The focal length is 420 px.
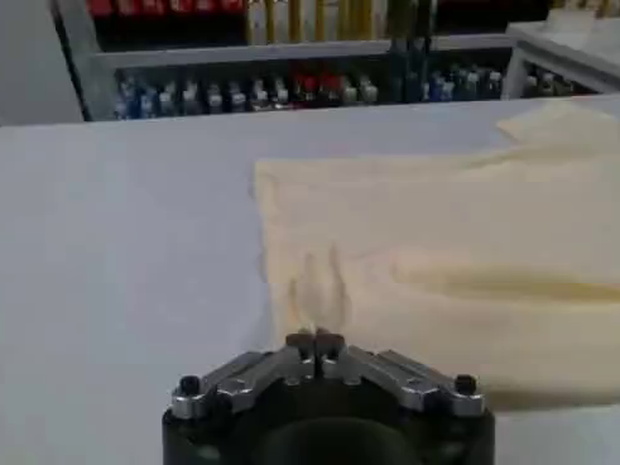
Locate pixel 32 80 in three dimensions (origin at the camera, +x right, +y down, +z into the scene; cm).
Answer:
(-116.4, -63.7, 168.1)

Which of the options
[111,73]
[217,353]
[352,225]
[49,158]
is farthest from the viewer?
[111,73]

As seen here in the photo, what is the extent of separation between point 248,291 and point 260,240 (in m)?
0.061

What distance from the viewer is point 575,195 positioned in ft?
1.370

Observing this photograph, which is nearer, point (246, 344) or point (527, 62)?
point (246, 344)

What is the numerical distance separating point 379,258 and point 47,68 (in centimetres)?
189.3

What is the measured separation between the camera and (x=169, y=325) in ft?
0.894

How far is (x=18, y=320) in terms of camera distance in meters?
0.272

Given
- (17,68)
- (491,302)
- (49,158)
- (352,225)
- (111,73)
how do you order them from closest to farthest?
1. (491,302)
2. (352,225)
3. (49,158)
4. (111,73)
5. (17,68)

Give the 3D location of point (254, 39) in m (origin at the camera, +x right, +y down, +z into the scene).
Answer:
(-0.164, -0.563, 1.217)

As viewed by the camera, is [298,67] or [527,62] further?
[298,67]

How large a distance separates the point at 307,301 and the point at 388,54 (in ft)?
3.960

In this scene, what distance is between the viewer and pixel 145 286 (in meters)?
0.302

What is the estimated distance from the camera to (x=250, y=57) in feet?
4.022

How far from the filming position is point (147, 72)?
140.4cm

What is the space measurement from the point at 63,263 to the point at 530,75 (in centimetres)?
154.8

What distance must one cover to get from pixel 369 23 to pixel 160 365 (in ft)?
4.126

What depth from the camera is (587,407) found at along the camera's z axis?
23.5cm

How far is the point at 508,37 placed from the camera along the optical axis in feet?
3.771

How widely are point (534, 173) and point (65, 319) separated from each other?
45.8cm

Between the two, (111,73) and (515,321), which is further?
(111,73)

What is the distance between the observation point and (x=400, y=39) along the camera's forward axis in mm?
1234

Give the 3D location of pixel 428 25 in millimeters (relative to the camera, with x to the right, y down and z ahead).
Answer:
(330, -577, 1185)
